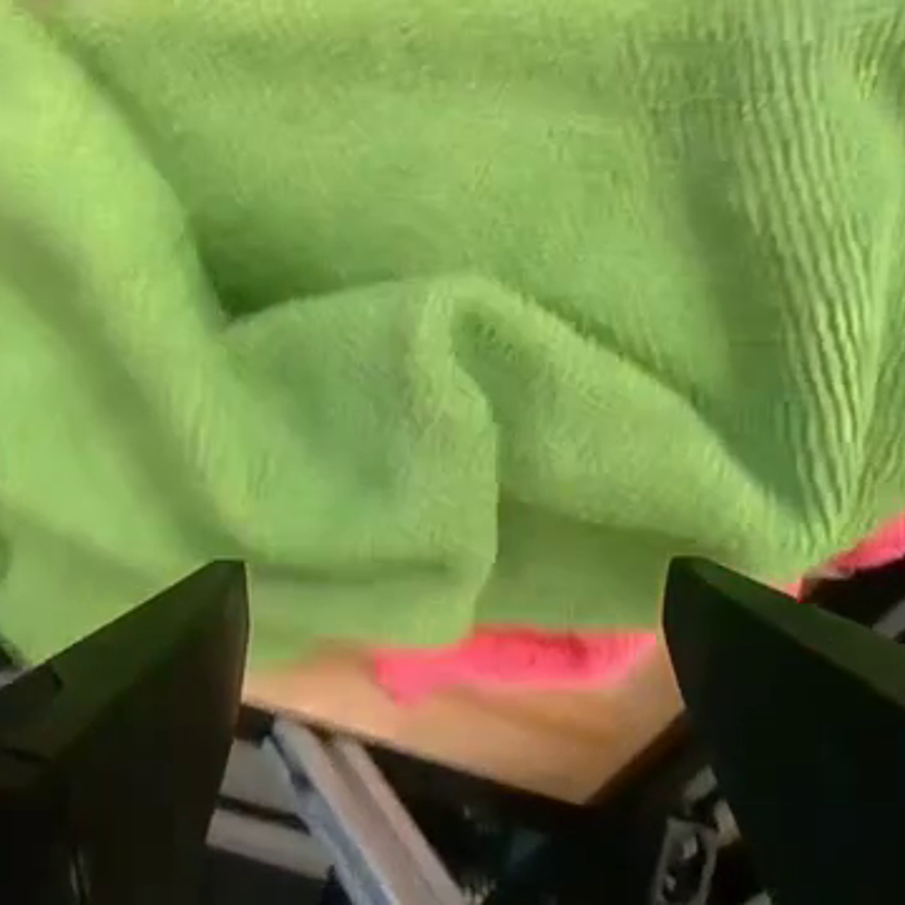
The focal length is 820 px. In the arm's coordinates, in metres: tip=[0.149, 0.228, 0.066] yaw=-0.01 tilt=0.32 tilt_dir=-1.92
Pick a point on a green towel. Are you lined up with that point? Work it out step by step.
Green towel: pixel (456, 302)
Where the gripper would land: (476, 443)
Error right in the image ≈ -0.005 m
Error up in the image ≈ 0.021 m
Image right, in the arm's axes = (cos(yaw), sin(yaw)) = (cos(-0.01), sin(-0.01)) = (1.000, -0.010)
Image up, in the arm's axes = (-sin(yaw), cos(yaw)) = (0.010, 1.000)
Move = error right × image right + error up × image up = -0.005 × (1.000, -0.010) + 0.021 × (0.010, 1.000) = (-0.005, 0.021) m
New position = tip + move = (0.149, 0.228) + (-0.005, 0.021) = (0.144, 0.249) m
Distance to move = √((-0.005)² + 0.021²) = 0.022 m
Lined up (within 0.02 m)? 0.022 ≥ 0.02, so no
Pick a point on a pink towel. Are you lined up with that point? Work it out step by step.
Pink towel: pixel (506, 657)
Where the gripper would land: (476, 443)
Error right in the image ≈ 0.012 m
Error up in the image ≈ -0.080 m
Image right, in the arm's axes = (cos(yaw), sin(yaw)) = (cos(-0.01), sin(-0.01)) = (1.000, -0.010)
Image up, in the arm's axes = (-sin(yaw), cos(yaw)) = (0.010, 1.000)
Move = error right × image right + error up × image up = 0.012 × (1.000, -0.010) + (-0.080) × (0.010, 1.000) = (0.011, -0.080) m
New position = tip + move = (0.149, 0.228) + (0.011, -0.080) = (0.160, 0.148) m
Distance to move = √(0.011² + (-0.080)²) = 0.081 m
Lined up (within 0.02 m)? 0.081 ≥ 0.02, so no
